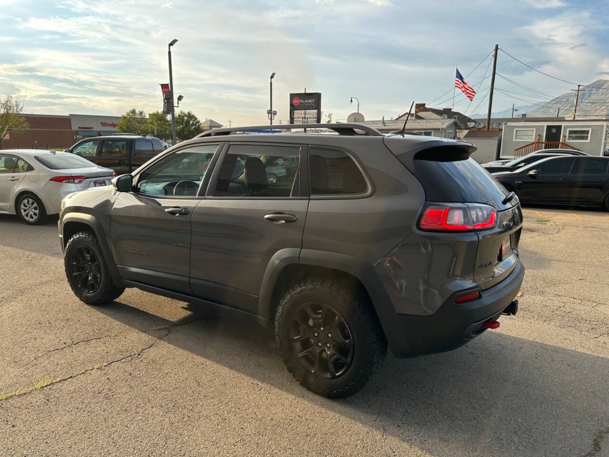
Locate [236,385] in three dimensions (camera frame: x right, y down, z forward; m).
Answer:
(-0.48, 1.12, 3.05)

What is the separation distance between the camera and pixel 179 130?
6269 centimetres

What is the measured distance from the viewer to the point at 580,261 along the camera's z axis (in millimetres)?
6297

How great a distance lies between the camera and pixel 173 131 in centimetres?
2233

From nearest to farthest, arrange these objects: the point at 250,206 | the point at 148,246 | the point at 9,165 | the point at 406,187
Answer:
1. the point at 406,187
2. the point at 250,206
3. the point at 148,246
4. the point at 9,165

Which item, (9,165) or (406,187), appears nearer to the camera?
(406,187)

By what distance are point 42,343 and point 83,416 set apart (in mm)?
1281

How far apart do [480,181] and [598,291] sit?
10.6 ft

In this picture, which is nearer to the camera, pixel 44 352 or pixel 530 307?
pixel 44 352

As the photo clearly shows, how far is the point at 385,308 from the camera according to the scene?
8.54 feet

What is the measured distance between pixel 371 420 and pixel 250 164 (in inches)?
79.2

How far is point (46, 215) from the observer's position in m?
8.74

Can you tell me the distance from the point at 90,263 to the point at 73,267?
0.90ft

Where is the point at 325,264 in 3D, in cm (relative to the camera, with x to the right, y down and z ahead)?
(13, 23, 274)

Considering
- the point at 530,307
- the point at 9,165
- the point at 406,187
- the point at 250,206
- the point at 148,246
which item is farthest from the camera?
the point at 9,165

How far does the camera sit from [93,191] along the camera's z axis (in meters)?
4.38

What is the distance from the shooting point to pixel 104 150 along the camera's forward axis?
46.4ft

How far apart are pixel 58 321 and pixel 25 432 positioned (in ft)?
5.64

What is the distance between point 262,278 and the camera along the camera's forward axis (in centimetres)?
308

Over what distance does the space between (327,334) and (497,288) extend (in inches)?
45.0

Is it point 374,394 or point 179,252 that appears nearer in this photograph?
point 374,394

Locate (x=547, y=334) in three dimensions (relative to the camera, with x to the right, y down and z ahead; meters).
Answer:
(2.21, 0.96, 3.90)

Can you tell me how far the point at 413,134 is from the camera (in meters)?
3.19
